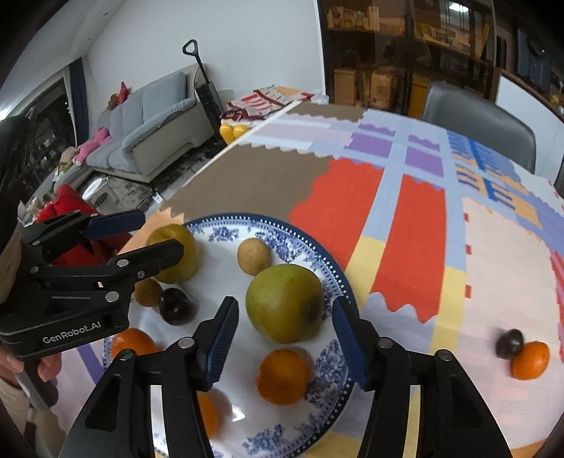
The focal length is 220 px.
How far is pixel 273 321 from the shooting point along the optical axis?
0.091m

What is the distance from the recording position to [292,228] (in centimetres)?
18.3

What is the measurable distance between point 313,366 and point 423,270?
0.392 feet

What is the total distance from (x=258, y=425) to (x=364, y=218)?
194 millimetres

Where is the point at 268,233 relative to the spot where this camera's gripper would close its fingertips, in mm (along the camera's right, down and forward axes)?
(-16, -45, 58)

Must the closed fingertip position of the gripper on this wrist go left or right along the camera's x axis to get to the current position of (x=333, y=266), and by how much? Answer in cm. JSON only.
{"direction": "right", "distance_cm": 3.4}

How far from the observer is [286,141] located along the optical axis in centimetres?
31.8

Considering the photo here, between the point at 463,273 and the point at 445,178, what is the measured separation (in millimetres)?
153

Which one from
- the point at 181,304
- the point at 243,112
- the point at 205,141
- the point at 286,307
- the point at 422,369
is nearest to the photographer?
the point at 422,369

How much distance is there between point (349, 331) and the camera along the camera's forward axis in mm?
82

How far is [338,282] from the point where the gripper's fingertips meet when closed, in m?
0.043

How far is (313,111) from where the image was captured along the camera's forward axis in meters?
0.401

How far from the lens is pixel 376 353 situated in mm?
69

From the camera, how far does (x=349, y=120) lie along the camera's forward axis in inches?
14.07

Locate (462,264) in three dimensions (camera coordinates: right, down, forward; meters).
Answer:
(0.167, 0.020, 0.154)

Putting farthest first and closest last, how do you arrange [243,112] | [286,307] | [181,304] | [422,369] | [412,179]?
[243,112]
[412,179]
[181,304]
[286,307]
[422,369]

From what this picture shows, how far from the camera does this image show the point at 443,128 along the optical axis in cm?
35.5

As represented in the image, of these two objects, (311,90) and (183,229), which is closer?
(183,229)

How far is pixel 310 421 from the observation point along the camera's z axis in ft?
0.314

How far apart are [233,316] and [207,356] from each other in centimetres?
3.3

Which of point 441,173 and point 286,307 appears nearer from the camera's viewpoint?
point 286,307

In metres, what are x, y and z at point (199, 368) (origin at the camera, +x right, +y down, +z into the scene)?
(-0.030, 0.044, 0.062)

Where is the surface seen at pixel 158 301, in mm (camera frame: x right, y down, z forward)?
(-98, 45, 144)

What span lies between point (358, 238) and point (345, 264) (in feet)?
0.101

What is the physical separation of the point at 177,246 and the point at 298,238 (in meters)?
0.094

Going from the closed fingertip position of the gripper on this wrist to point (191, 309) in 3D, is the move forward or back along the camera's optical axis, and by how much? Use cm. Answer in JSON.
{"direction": "forward", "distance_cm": 2.1}

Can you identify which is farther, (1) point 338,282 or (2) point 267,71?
(2) point 267,71
